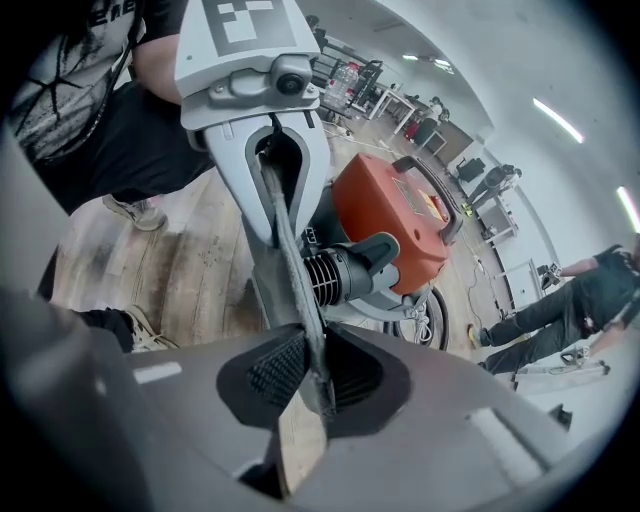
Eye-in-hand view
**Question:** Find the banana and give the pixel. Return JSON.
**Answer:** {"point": null}

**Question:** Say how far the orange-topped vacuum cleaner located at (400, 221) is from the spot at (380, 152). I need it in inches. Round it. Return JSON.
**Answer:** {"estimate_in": 75}

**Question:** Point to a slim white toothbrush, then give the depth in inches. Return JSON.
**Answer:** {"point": null, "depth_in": null}

